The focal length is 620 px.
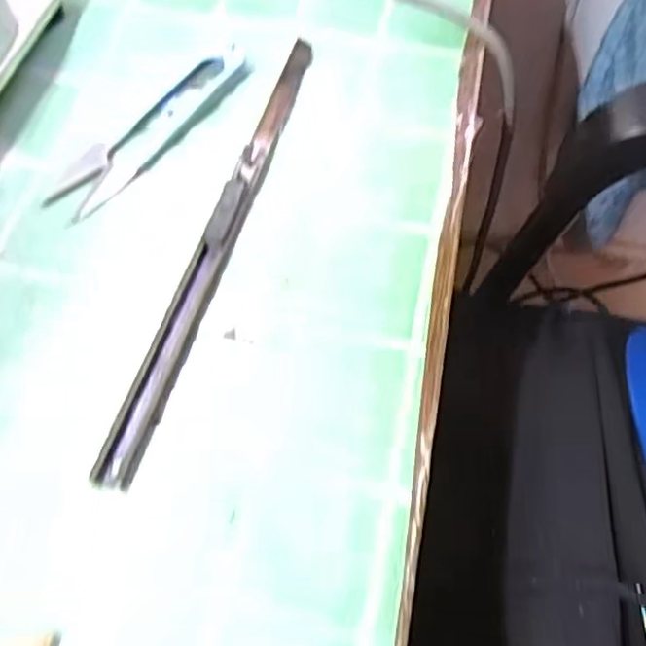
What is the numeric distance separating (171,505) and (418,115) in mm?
179

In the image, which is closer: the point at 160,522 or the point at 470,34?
the point at 160,522

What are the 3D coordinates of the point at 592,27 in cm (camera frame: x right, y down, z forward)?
(24.6, -26.9, 56.8)

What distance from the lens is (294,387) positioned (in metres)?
0.20

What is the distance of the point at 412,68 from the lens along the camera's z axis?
0.27 meters

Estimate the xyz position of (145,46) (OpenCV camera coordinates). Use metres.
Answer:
(-0.079, -0.123, 0.278)

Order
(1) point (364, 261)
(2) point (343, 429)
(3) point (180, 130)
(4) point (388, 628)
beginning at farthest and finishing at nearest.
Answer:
(3) point (180, 130) > (1) point (364, 261) > (2) point (343, 429) > (4) point (388, 628)

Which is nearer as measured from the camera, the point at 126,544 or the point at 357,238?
the point at 126,544

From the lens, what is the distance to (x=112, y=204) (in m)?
0.24

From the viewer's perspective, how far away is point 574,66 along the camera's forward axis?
23.17 inches

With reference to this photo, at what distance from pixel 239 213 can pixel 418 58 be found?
0.378 ft

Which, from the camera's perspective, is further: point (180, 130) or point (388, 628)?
point (180, 130)

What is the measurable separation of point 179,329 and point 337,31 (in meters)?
0.16

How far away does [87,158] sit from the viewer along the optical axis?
24.6 centimetres

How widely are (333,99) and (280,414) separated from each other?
0.14 meters

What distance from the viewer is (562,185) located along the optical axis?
0.34 meters

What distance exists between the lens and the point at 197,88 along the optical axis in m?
0.26

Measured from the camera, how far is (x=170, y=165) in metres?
0.24

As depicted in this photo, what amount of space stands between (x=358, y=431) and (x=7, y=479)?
0.11 meters

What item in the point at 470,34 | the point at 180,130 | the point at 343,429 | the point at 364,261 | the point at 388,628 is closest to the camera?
the point at 388,628

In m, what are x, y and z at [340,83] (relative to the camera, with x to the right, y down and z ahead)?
(0.008, -0.101, 0.263)

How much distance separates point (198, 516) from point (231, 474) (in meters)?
0.01

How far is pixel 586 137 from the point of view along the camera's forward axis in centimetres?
32.6
